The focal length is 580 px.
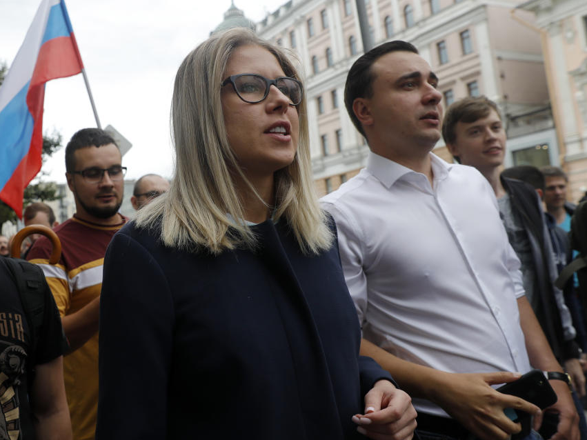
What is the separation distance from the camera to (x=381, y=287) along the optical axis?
2223mm

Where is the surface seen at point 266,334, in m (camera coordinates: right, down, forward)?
(-0.07, 0.29, 1.48)

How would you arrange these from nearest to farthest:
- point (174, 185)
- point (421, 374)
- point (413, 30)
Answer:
1. point (174, 185)
2. point (421, 374)
3. point (413, 30)

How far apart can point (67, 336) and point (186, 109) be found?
1.49 meters

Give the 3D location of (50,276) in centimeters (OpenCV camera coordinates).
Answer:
(-120, 28, 287)

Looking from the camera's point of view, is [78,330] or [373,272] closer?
[373,272]

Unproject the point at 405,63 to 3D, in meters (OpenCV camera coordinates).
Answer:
(0.50, -0.70, 2.58)

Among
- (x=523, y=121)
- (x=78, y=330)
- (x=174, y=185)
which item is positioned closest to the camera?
(x=174, y=185)

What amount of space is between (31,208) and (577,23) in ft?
83.5

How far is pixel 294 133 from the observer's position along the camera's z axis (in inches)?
71.5

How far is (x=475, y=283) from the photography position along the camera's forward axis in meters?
2.21

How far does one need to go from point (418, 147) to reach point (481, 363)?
939 mm

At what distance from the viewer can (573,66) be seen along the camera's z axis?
83.0 ft

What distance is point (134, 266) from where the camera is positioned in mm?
1457

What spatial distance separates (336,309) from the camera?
1689mm

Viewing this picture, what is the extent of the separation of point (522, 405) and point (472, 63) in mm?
31343

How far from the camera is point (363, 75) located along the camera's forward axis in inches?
106

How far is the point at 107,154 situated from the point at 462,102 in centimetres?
230

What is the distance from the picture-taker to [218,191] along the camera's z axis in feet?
5.46

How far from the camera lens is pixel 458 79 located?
31.4 metres

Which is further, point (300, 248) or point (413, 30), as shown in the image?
point (413, 30)

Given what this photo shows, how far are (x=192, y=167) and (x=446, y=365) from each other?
3.92 feet

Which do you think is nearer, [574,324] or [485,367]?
[485,367]
